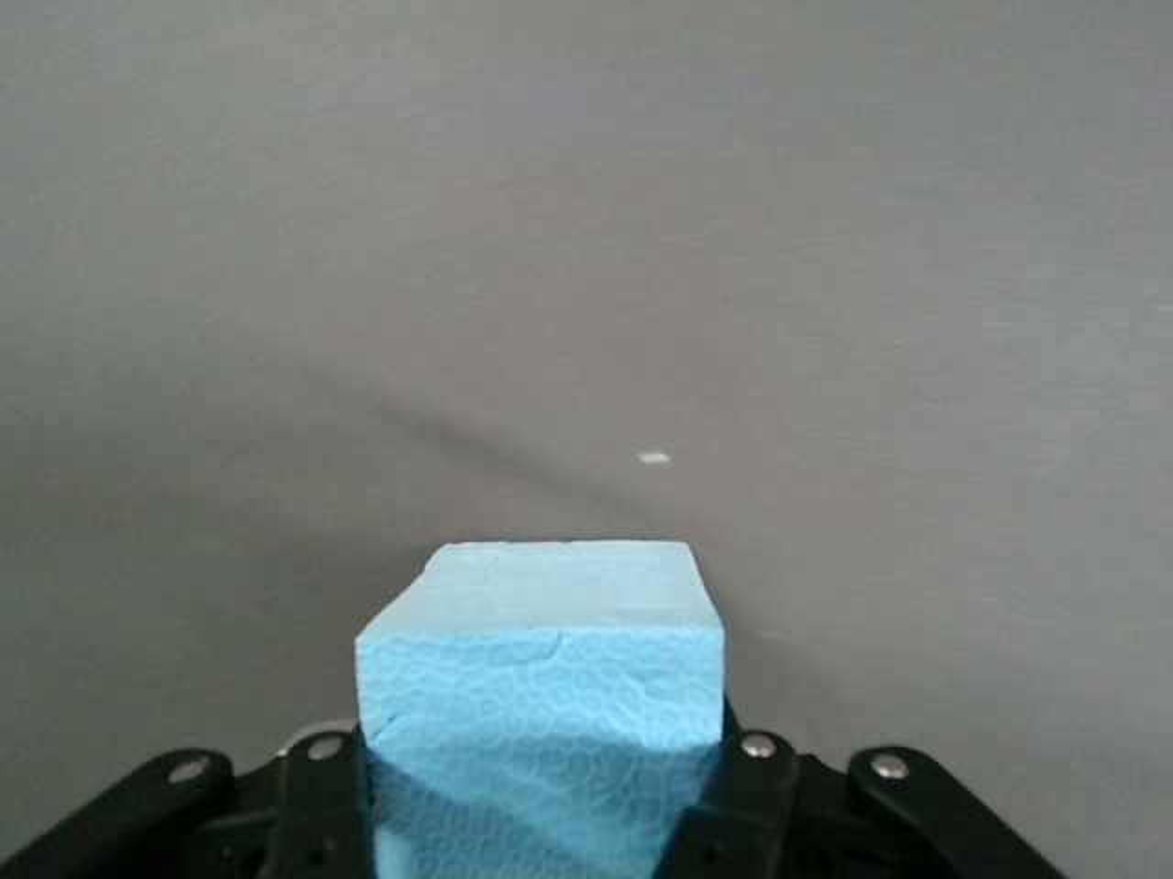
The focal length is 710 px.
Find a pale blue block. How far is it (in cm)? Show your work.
Location: (543, 678)
Edge pixels: (360, 710), (721, 710)
Size in the image = 721 - 360 = 361 px
Real size ~ 5.9 cm
Depth = focal length * real size / size in the image = 710 * 5.9 / 361 = 11.6 cm
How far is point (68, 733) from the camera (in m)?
0.18
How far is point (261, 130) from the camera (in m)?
0.17
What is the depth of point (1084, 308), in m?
0.17
